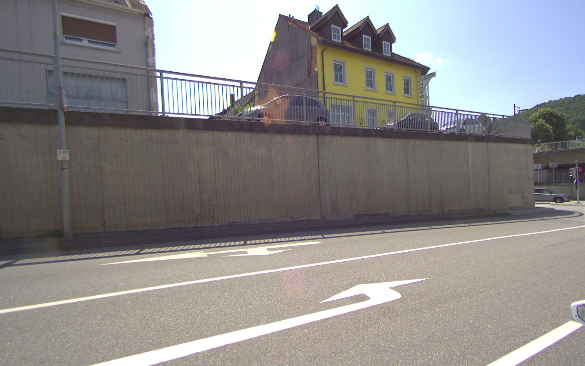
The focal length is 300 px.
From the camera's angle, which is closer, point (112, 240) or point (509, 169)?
point (112, 240)

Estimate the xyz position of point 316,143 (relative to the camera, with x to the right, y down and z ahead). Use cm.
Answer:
(83, -150, 1135)

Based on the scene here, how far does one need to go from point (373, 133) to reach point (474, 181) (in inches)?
322

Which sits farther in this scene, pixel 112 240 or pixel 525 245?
pixel 525 245

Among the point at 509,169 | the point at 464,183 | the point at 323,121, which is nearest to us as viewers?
the point at 323,121

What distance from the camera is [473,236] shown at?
875 cm

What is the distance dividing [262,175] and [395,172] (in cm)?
663

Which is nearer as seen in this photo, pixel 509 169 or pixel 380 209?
pixel 380 209

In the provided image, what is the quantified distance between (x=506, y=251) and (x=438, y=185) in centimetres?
892

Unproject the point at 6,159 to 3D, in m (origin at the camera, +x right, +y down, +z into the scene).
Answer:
(-6.63, -0.56, 6.90)

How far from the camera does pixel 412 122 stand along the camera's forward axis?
46.6 feet

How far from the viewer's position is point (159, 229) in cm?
851

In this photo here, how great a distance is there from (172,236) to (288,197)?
168 inches

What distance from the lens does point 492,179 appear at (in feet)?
58.9

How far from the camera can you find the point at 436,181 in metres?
15.2

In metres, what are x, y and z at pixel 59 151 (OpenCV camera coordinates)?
(-5.54, -0.77, 7.08)

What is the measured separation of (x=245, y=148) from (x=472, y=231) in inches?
308

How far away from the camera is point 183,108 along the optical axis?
8953 mm

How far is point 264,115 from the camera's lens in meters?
10.9

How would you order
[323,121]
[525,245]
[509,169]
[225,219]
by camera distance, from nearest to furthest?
[525,245] < [225,219] < [323,121] < [509,169]

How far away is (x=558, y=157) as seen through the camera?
42.0 m

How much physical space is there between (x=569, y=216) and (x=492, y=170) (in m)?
4.28

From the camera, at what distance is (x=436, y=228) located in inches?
412
